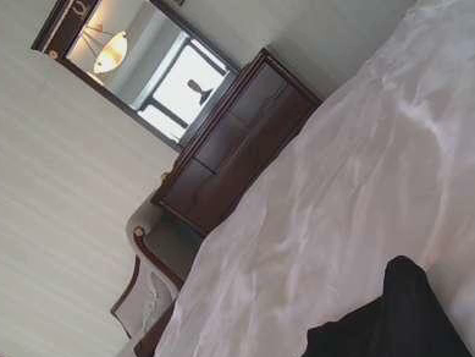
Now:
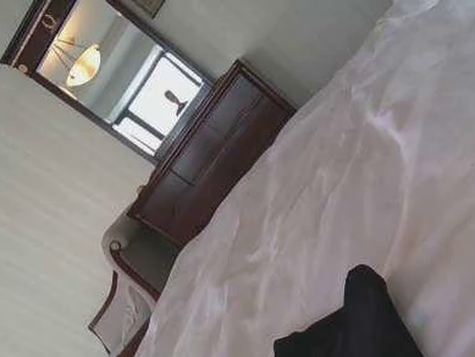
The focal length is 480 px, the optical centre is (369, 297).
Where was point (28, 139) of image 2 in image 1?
[56, 125]
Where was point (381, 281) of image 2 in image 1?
[421, 273]
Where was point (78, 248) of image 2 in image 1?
[102, 233]
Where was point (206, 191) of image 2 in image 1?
[229, 179]
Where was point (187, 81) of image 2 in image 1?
[211, 69]
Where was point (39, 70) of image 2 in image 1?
[69, 56]
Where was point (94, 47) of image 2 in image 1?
[121, 34]
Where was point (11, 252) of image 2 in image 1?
[38, 235]
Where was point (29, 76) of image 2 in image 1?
[59, 62]
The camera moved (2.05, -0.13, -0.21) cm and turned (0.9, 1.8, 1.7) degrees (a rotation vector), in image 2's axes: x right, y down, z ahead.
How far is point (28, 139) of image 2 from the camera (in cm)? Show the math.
Match in image 1: (56, 125)
Lens distortion: small
With the camera's turn undone = (56, 125) rotated by (-0.9, -1.8, -1.7) degrees = (31, 140)
Parallax in x = 31 - 28 = 3 px, too small to triangulate
Depth by eye ~ 298.3 cm
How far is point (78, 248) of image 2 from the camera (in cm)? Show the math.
Match in image 1: (102, 233)
Lens distortion: small
With the camera's turn undone = (102, 233) rotated by (-0.9, -1.8, -1.7) degrees = (81, 248)
Parallax in x = 81 - 78 = 3 px, too small to triangulate
Depth by eye ~ 335.4 cm
